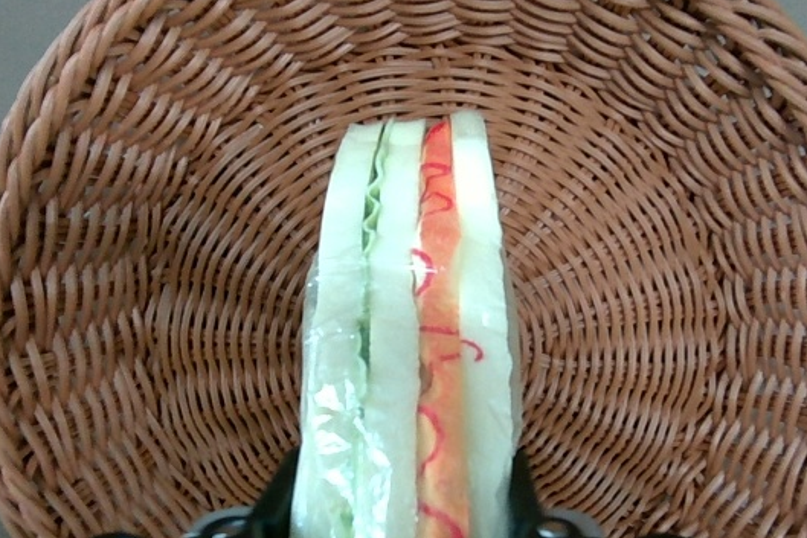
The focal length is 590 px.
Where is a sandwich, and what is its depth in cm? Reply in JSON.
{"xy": [406, 371], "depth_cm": 13.9}
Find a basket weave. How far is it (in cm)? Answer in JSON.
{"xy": [694, 264], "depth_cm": 22.4}
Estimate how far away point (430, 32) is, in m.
0.203
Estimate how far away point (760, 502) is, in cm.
20.9
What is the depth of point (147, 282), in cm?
21.7
